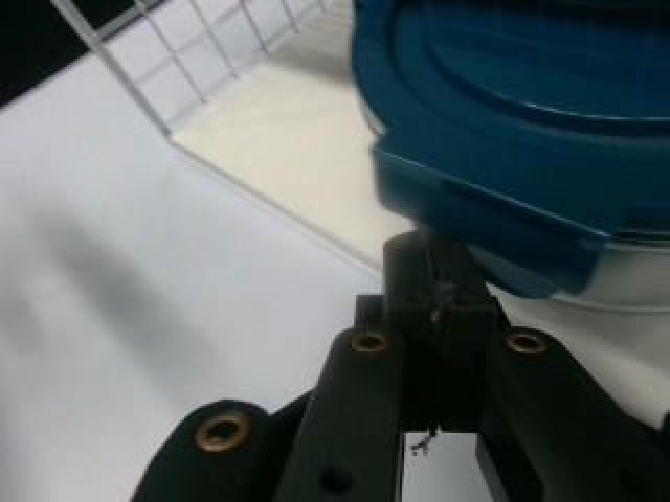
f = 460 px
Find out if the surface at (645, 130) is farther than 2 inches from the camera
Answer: yes
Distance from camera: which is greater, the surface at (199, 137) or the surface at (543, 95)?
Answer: the surface at (199, 137)
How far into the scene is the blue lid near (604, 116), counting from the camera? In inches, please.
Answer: 3.2 inches
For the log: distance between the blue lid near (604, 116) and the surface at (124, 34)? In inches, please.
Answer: 17.2 inches
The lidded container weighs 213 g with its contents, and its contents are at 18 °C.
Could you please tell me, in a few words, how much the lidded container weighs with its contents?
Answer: 213 g
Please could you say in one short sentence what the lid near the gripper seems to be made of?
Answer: The lid seems to be made of plastic.
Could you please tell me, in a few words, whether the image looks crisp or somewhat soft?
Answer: Somewhat soft and grainy
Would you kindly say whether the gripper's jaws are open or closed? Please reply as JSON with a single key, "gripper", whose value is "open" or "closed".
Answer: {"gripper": "closed"}
